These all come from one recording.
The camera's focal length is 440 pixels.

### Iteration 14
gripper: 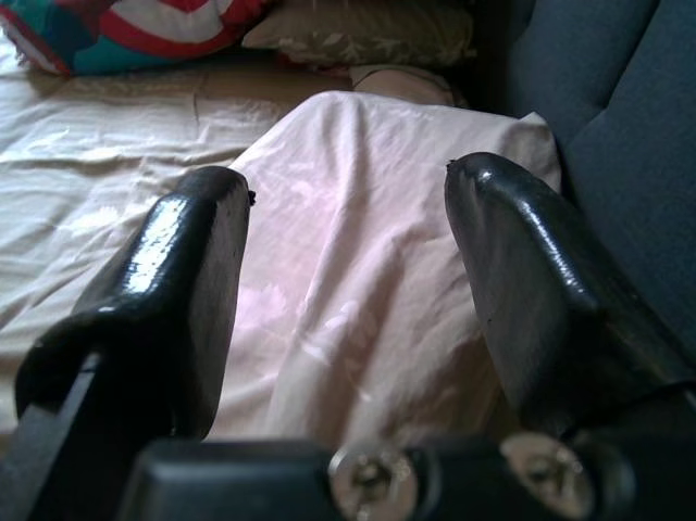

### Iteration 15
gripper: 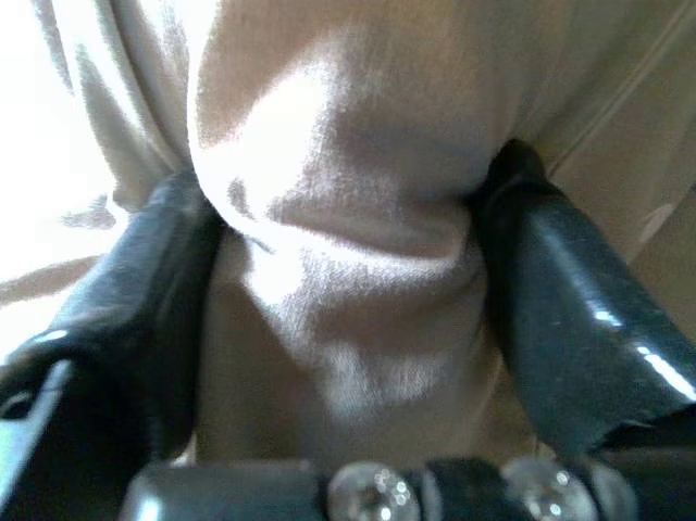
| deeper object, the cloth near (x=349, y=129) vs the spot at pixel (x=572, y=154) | spot at pixel (x=572, y=154) |
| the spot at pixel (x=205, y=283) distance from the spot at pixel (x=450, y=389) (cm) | 4.2 |
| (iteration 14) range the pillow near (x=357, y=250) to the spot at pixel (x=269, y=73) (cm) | 61.3 |
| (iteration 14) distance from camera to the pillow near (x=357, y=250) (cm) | 36.9 |
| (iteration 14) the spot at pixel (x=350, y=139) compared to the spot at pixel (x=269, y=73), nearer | spot at pixel (x=350, y=139) |
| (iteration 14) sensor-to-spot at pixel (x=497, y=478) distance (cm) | 4.8 |
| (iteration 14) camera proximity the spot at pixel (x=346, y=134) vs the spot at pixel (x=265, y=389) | spot at pixel (x=265, y=389) |
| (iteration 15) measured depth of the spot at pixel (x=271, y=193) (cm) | 6.1 |
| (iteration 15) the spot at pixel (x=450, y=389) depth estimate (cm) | 6.9 |
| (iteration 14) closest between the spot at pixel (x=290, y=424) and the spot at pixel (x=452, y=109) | spot at pixel (x=290, y=424) |
